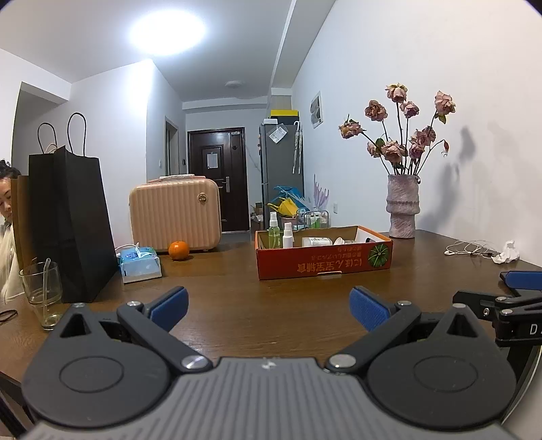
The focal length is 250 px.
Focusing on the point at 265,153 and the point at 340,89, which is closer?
the point at 340,89

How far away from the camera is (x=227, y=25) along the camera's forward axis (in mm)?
2087

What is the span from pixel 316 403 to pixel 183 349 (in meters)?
0.04

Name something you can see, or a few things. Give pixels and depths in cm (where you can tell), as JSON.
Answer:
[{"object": "red box", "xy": [325, 264], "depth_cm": 55.5}, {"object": "person", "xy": [4, 202]}]

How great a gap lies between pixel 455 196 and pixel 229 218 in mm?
4611

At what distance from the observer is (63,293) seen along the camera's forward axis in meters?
0.40

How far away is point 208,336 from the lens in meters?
0.34

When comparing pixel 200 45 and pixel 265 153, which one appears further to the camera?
pixel 265 153

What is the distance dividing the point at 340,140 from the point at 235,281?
1802mm

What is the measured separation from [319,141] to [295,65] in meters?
1.31

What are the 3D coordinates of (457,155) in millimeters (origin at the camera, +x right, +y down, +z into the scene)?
(718, -269, 738)

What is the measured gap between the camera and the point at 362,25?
119.7 centimetres

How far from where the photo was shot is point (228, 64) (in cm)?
307.2

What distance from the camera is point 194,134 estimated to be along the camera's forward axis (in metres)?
4.80

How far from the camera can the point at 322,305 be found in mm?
421

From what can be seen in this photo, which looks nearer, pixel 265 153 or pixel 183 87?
pixel 265 153

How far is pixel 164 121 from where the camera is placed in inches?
132.81

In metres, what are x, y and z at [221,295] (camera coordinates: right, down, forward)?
(-0.094, 0.137, 0.483)
